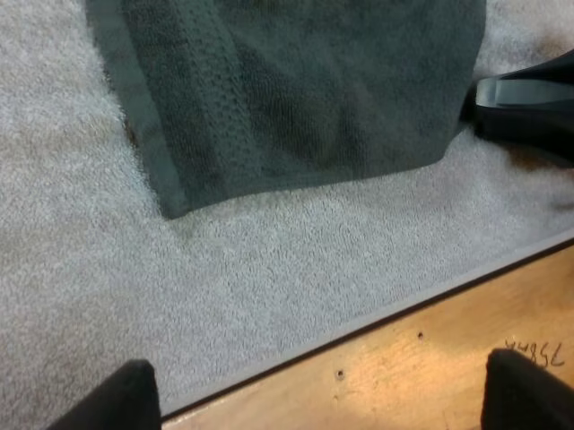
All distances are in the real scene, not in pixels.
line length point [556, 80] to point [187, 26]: 26 cm.
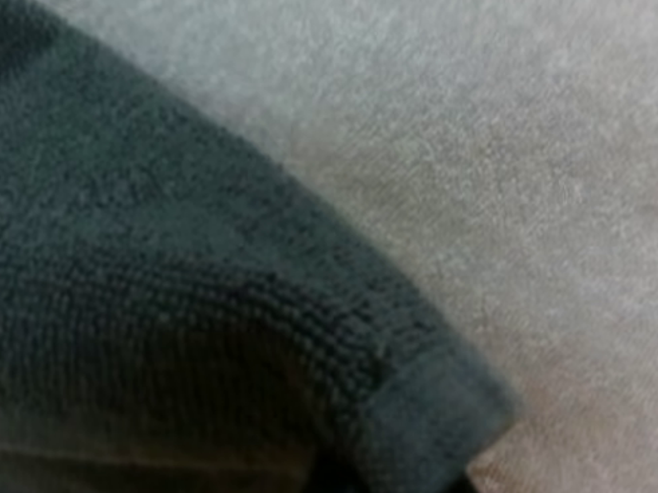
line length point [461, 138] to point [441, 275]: 5 cm.
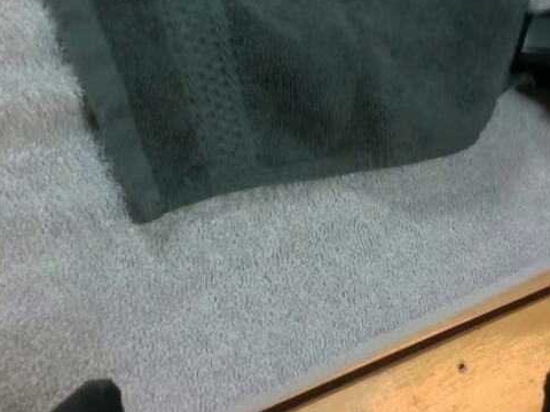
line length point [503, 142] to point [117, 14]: 22 cm.
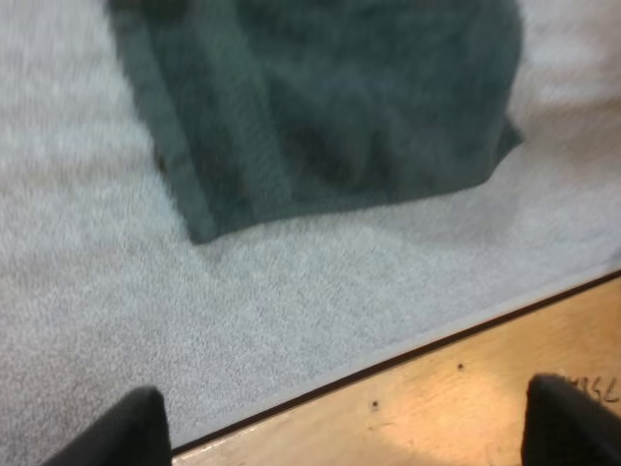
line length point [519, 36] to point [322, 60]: 17 cm.
